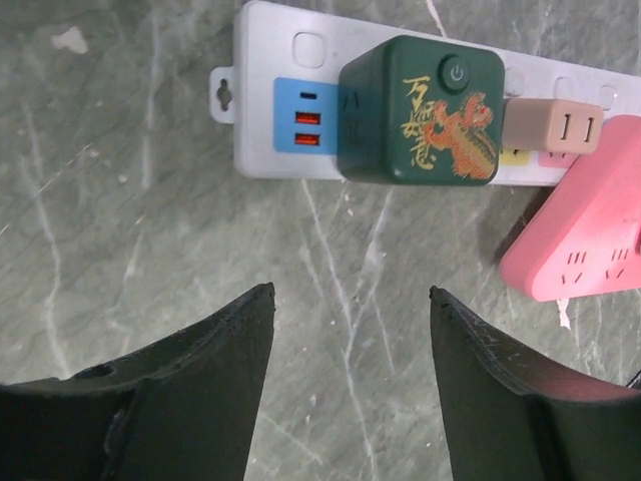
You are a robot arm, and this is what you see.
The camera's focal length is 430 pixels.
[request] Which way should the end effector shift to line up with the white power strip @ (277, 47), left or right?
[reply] left
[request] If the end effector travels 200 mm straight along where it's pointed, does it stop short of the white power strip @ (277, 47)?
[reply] No.
